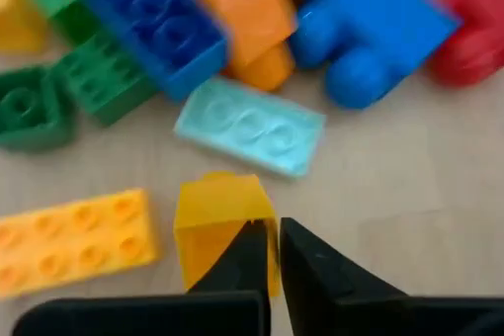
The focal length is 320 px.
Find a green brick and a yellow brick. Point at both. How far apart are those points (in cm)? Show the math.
Green brick: at (24, 108), depth ≈ 14.3 cm
Yellow brick: at (81, 239), depth ≈ 12.9 cm
Difference in the image plane ≈ 6.5 cm
Depth difference = 14.3 - 12.9 = 1.4 cm
Total distance = √(difference in the image plane² + depth difference²) = √(6.5² + 1.4²) = 6.6 cm
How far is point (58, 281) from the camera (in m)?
0.126
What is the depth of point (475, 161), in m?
0.169
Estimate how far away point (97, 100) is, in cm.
14.5
